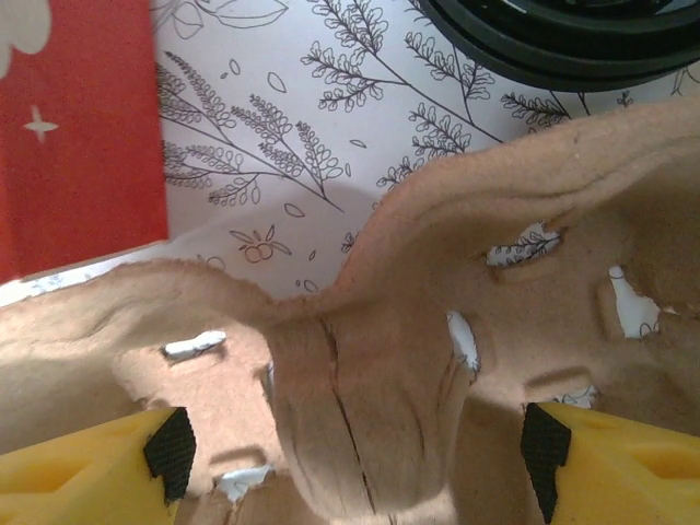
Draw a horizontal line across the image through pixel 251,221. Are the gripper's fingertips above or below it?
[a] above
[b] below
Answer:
[b]
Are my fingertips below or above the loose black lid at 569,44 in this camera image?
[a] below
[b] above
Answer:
[a]
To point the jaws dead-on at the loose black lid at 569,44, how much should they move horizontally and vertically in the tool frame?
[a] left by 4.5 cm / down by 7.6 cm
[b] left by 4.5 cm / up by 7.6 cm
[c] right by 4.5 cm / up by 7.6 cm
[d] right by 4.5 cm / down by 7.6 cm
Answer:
[c]
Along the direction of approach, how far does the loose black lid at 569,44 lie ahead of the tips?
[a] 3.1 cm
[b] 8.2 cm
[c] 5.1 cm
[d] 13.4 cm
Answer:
[a]
